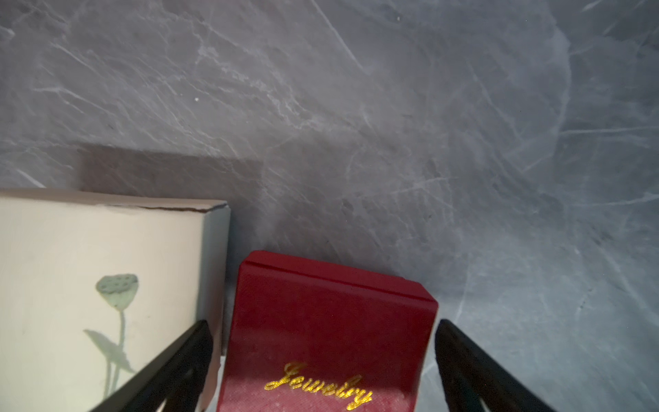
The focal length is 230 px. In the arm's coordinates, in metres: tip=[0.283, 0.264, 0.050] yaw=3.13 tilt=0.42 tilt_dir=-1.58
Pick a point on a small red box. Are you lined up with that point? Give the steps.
Small red box: at (328, 321)
Where the gripper would land: (323, 332)
Offset right in the image ≈ 0.002 m
Offset up in the image ≈ 0.005 m
Image right, in the arm's axes = (cos(yaw), sin(yaw)) = (cos(3.13), sin(3.13)) = (-1.000, 0.012)
Image up, in the arm's axes = (-sin(yaw), cos(yaw)) = (-0.012, -1.000)
Move = offset right × image right + offset up × image up = 0.002 × (-1.000, 0.012) + 0.005 × (-0.012, -1.000) = (-0.002, -0.005) m
Goal = tip + move = (0.283, 0.264) + (-0.002, -0.005) = (0.281, 0.259) m
Distance to move = √((-0.002)² + (-0.005)²) = 0.005 m
Lined up (within 0.02 m)? 0.005 < 0.02, so yes
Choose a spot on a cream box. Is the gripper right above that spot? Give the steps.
Cream box: at (89, 285)
Where the gripper would land: (323, 332)
Offset right in the image ≈ -0.093 m
Offset up in the image ≈ 0.019 m
Image right, in the arm's axes = (cos(yaw), sin(yaw)) = (cos(3.13), sin(3.13)) = (-1.000, 0.012)
Image up, in the arm's axes = (-sin(yaw), cos(yaw)) = (-0.012, -1.000)
Move = offset right × image right + offset up × image up = -0.093 × (-1.000, 0.012) + 0.019 × (-0.012, -1.000) = (0.093, -0.020) m
Goal = tip + move = (0.283, 0.264) + (0.093, -0.020) = (0.376, 0.244) m
Distance to move = √(0.093² + (-0.020)²) = 0.095 m
Lined up (within 0.02 m)? 0.095 ≥ 0.02, so no
